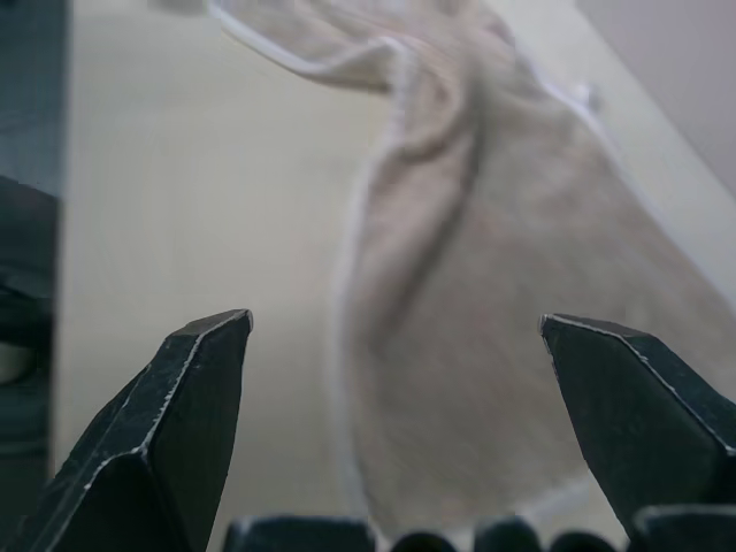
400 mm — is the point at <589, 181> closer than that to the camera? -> Yes
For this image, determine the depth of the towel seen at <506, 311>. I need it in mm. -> Roughly 218 mm
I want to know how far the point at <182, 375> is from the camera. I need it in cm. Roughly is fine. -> Roughly 7 cm
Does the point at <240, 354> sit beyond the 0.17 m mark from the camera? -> No
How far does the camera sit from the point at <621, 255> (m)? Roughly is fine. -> Roughly 0.24 m
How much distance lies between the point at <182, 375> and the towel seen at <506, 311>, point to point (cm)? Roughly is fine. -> Roughly 18 cm
